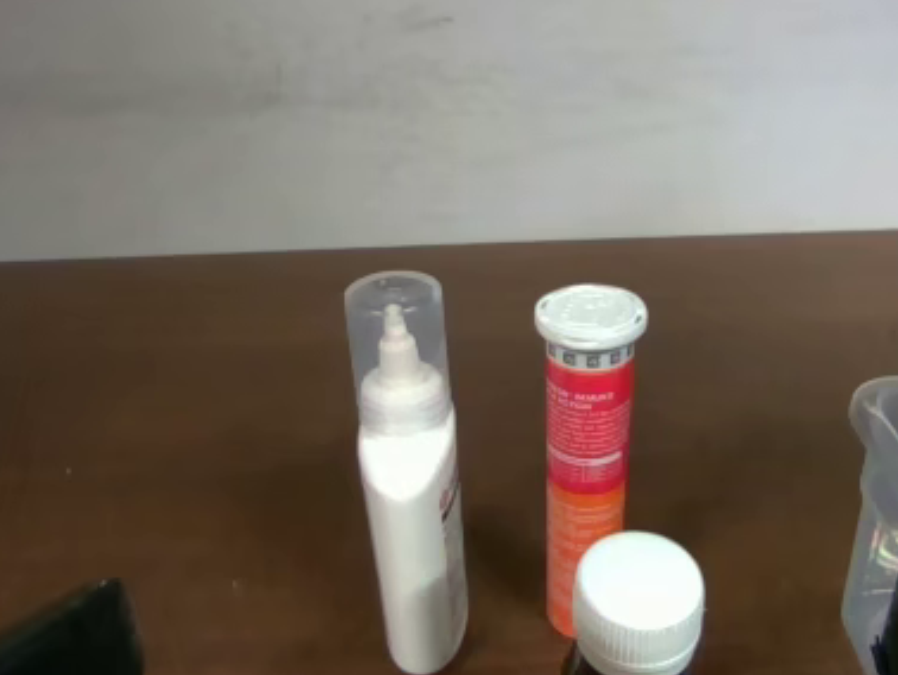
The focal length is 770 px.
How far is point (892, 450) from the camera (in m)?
0.239
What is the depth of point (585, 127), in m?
0.583
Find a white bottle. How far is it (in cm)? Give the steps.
Pixel: (407, 436)
Edges: (364, 492), (456, 486)
Size in pixels = √((456 - 364)² + (492 - 486)²) = 92 px
Physical size ≈ 2.9 cm
Depth = focal length · physical size / size in pixels = 770 · 2.9 / 92 = 24.3 cm
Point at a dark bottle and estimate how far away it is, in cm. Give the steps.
Pixel: (640, 588)
Edges: (571, 649), (692, 651)
Size in pixels = √((692 - 571)² + (651 - 649)²) = 121 px
Physical size ≈ 2.8 cm
Depth = focal length · physical size / size in pixels = 770 · 2.8 / 121 = 17.8 cm
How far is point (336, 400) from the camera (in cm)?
44.2
